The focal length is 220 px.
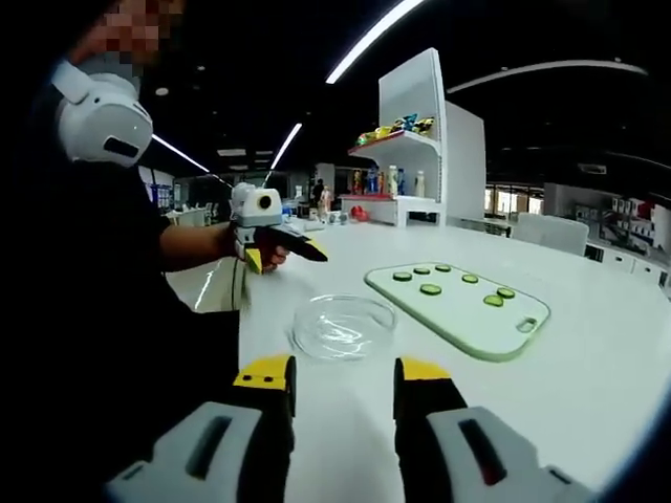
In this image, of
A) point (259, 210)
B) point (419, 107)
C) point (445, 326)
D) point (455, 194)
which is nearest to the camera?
point (445, 326)

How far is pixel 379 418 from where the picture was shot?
11.5 cm

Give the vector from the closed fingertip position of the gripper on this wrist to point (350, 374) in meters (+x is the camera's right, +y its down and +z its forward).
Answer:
(-0.009, 0.043, 0.031)

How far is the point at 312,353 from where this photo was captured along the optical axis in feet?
0.603

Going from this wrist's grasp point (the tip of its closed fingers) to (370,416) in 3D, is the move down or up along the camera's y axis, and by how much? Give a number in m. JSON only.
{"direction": "down", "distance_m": 0.054}

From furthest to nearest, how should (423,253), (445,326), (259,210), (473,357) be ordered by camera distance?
(423,253) > (259,210) > (445,326) > (473,357)

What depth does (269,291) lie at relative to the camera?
0.314 m

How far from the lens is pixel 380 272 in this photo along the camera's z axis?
39.7 cm

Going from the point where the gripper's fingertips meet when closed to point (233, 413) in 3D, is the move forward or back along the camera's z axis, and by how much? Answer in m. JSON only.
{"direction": "back", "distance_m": 0.077}

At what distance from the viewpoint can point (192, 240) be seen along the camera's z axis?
380 millimetres

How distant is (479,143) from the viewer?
9.260 ft

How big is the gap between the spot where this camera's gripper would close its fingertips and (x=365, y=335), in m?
0.091

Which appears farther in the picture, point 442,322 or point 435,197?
point 435,197

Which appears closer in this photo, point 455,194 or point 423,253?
point 423,253

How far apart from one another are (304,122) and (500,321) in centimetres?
508.7

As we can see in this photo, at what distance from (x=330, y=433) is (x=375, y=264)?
1.244 ft

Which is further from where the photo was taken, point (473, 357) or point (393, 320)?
point (393, 320)

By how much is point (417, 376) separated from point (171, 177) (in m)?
7.555

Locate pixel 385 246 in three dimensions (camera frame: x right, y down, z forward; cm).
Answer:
(10.9, -1.7, 64.4)

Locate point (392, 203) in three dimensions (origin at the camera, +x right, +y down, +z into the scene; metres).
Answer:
(0.237, -0.259, 1.141)

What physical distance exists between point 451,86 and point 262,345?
148.86 inches

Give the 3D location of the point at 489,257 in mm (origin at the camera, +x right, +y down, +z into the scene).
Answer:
(400, 14, 537)

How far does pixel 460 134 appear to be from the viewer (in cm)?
260.7

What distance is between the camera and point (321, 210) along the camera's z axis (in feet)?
4.781

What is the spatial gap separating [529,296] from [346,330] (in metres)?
0.307

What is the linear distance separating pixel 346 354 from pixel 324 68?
3417mm

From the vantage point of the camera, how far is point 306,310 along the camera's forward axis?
0.264m
